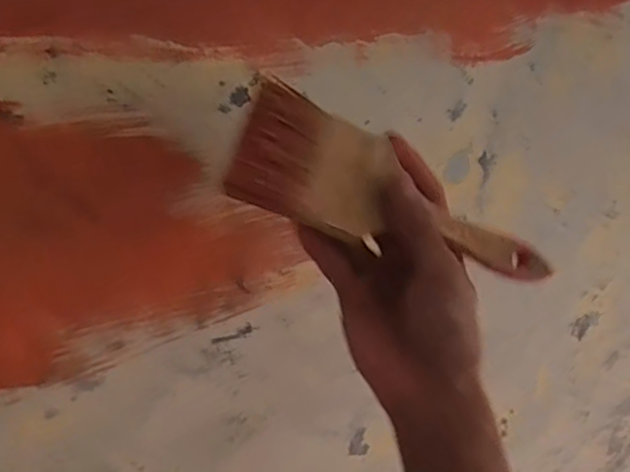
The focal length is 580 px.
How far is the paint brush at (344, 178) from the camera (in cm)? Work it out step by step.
Edges: (236, 146), (551, 268)
Physical size parallel to the image plane: about 18.8 cm
Size in pixels = sqrt((551 - 236)^2 + (268 - 146)^2) = 338 px
Depth = focal length * physical size / size in pixels = 580 * 18.8 / 338 = 32.3 cm
